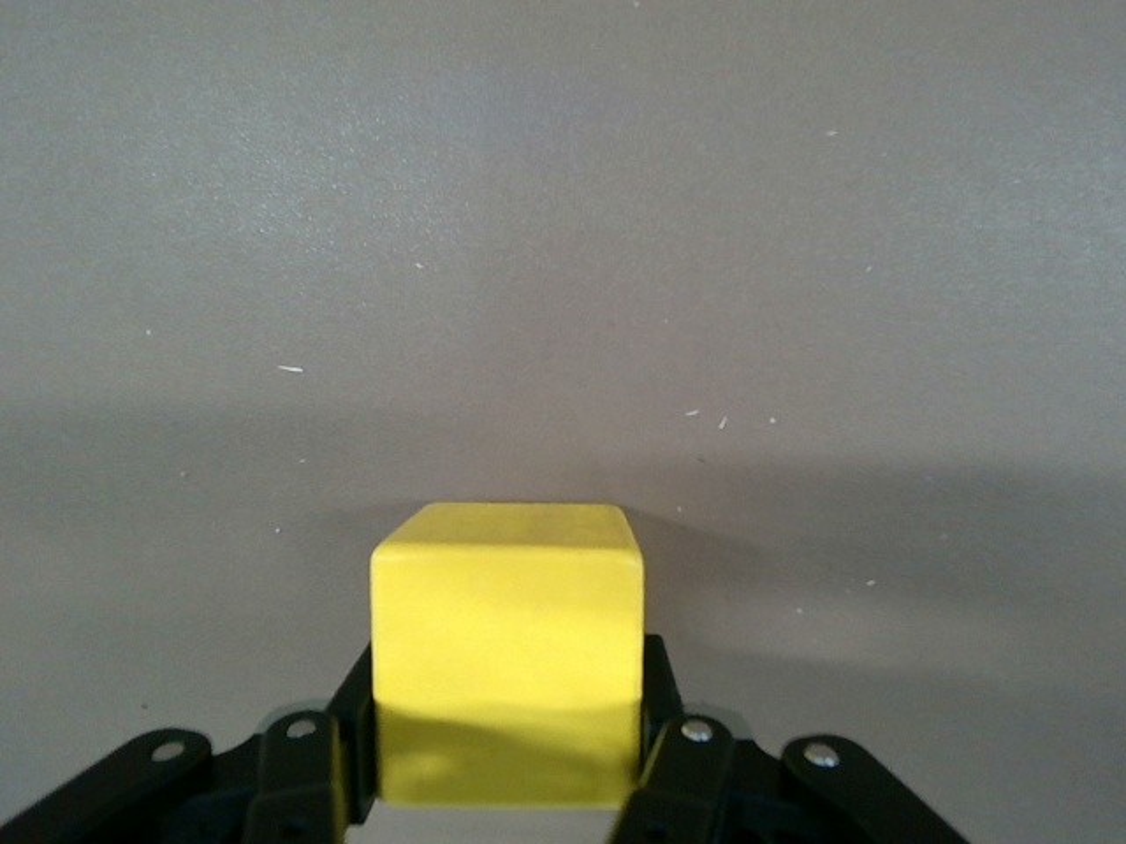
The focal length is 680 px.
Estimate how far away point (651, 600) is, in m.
0.172
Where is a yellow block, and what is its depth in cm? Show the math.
Pixel: (511, 605)
Edges: (373, 654), (641, 654)
Apparent span = 641 - 373 = 268 px
Actual span ≈ 4.9 cm
Depth = focal length * actual span / apparent span = 680 * 4.9 / 268 = 12.4 cm
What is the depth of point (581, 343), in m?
0.166
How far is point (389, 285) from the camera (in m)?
0.169
